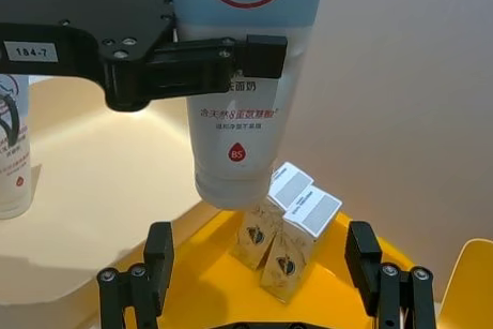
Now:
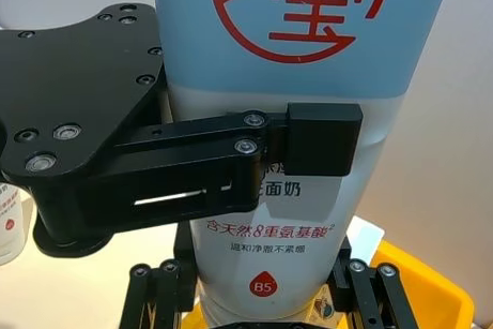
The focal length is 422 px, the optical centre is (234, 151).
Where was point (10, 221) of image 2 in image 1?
[20, 178]
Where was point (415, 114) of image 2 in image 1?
[375, 104]
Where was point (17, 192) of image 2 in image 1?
[28, 154]
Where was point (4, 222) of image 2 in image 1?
[16, 178]
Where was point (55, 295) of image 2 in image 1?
[55, 246]
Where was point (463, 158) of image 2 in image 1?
[415, 143]
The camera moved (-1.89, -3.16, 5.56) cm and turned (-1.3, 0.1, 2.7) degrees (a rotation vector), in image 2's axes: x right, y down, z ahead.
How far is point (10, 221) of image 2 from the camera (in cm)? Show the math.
Match in image 1: (20, 178)
Lens distortion: small
Corrected for the turn = (20, 178) rotated by (1.3, -0.1, -2.7) degrees = (21, 178)
Disparity in y = 178 − 221 = -43 px
Pixels from centre = 178 − 151 = 27 px
Depth = (focal length × move down − pixels from centre × move ahead) / disparity = (422 × (-3.16) − 27 × 5.56) / (-43) = (-1333.52 − 150.12) / (-43) = -1483.64 / (-43) = 34.5 cm
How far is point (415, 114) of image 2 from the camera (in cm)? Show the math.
Match in image 1: (375, 104)
Lens distortion: small
Corrected for the turn = (375, 104) rotated by (1.3, -0.1, -2.7) degrees = (372, 88)
Disparity in x = 372 − 415 = -43 px
Pixels from centre = 372 − 234 = 138 px
Depth = (focal length × move right − pixels from centre × move ahead) / disparity = (422 × (-1.89) − 138 × 5.56) / (-43) = (-797.58 − 767.28) / (-43) = -1564.86 / (-43) = 36.4 cm
